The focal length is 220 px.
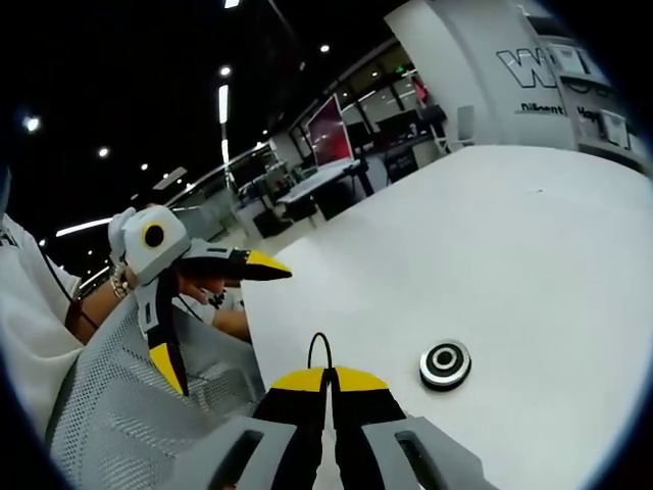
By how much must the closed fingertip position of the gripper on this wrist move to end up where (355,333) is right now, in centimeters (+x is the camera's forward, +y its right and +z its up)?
(10.6, 2.6, -2.1)

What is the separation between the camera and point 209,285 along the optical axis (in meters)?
0.23

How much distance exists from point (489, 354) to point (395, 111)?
3.32 metres

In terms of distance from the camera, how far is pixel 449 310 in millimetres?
197

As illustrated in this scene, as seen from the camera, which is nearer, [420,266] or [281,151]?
[420,266]

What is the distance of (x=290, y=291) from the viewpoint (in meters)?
0.37

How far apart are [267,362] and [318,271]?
0.623ft

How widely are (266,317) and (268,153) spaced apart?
174.65 inches

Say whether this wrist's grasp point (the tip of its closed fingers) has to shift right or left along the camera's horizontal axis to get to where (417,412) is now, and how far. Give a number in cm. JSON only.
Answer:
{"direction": "right", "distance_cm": 6.6}

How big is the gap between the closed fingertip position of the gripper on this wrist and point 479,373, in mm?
124

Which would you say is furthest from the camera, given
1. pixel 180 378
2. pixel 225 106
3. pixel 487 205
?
pixel 225 106

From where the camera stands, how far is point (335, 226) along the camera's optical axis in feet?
1.81

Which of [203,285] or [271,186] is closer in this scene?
[203,285]

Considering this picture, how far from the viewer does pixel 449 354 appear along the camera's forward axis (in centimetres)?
14.0

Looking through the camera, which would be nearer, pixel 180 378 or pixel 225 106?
pixel 180 378

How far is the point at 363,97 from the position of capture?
274.0cm

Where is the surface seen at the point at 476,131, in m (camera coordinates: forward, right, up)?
(1.370, 1.356, 1.173)

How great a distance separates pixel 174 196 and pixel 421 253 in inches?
194.87

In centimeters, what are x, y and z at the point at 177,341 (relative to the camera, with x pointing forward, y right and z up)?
(15.2, -13.9, -7.6)

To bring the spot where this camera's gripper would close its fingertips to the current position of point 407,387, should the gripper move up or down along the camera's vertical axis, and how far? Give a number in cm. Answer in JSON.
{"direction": "down", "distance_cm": 4.7}

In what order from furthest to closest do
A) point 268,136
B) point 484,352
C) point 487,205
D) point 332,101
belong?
point 268,136 > point 332,101 > point 487,205 > point 484,352

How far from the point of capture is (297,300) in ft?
1.10

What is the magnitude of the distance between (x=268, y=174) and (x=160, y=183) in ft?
7.54

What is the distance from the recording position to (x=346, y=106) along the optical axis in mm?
3052

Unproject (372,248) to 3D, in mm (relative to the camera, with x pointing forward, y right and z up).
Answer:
(373, 77, 18)

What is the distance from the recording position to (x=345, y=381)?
0.09 m

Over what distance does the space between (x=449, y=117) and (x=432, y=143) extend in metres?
0.36
